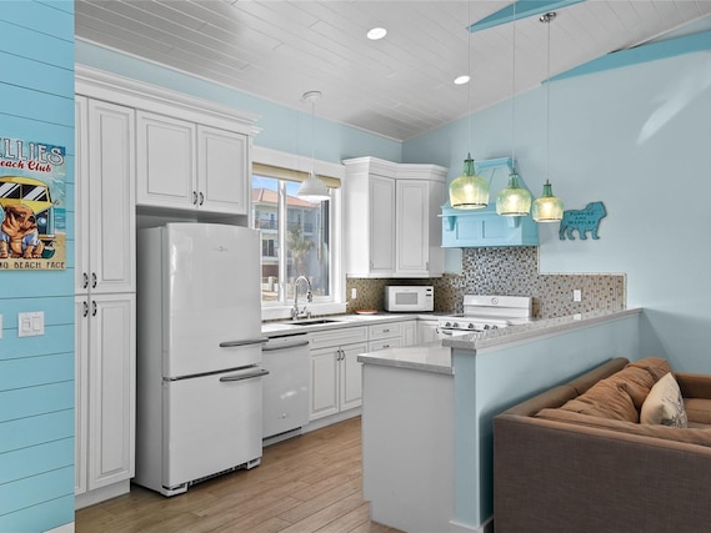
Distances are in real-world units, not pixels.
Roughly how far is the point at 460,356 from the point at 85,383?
205 centimetres

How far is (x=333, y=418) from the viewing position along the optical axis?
4880 mm

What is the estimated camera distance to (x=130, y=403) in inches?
132

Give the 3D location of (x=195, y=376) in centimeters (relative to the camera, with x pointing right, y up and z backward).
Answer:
(-97, -67, -345)

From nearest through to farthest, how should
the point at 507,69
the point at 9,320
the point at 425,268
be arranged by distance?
the point at 9,320 → the point at 507,69 → the point at 425,268

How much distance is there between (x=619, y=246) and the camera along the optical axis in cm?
506

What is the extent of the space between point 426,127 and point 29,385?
4.84 metres

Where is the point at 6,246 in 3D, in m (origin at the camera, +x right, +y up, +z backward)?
(-1.47, 0.08, -2.40)

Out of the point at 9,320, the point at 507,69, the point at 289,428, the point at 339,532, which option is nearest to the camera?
the point at 9,320

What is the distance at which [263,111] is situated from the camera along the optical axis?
4.84 m

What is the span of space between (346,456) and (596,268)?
2899mm

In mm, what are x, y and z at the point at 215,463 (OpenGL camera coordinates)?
(-870, -1229, -3525)

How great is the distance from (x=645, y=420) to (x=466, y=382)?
3.13 feet

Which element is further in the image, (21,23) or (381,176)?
(381,176)

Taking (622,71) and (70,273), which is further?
(622,71)

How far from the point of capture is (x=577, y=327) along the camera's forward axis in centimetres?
346

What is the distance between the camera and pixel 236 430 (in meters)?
3.65

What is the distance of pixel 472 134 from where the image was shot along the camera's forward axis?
5.99m

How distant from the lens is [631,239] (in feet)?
16.4

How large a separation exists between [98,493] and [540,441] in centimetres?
248

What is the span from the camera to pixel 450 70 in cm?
496

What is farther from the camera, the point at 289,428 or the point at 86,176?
the point at 289,428

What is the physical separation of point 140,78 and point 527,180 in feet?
11.9
